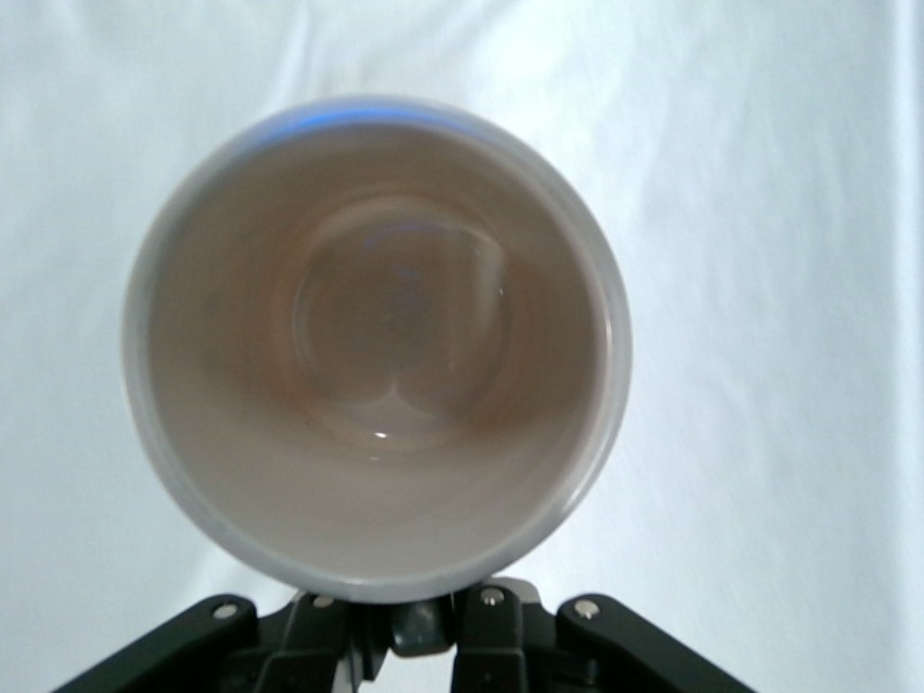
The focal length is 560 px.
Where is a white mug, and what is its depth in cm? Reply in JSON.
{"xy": [377, 342], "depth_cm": 18.3}
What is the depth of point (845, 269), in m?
0.273
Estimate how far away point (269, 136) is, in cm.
12.9
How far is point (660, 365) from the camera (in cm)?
26.8
